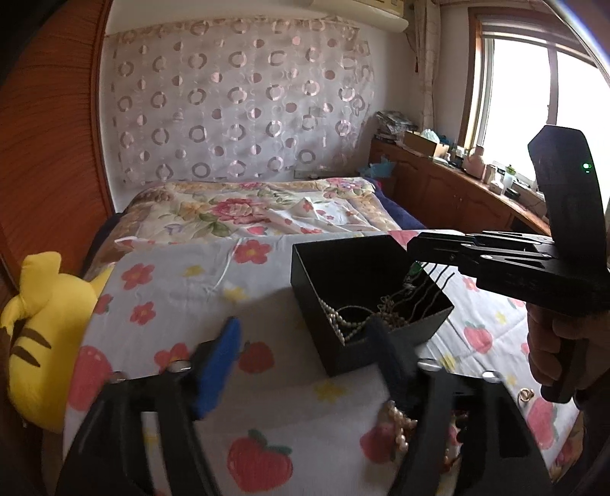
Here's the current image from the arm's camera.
**Taking 7.9in as the threshold, is the surface at <201, 288> beyond it from the camera? (Y/N)**
Y.

**Depth reading at the surface at <370, 451>?**
5.3in.

**Depth reading at the surface at <262, 233>?**
34.1in.

**Relative to the camera, is the surface at <467, 231> nearer than the surface at <265, 388>? (Y/N)**
N.

**The surface at <498, 281> and the surface at <173, 335>: which one is nearer to the camera?**
The surface at <498, 281>.

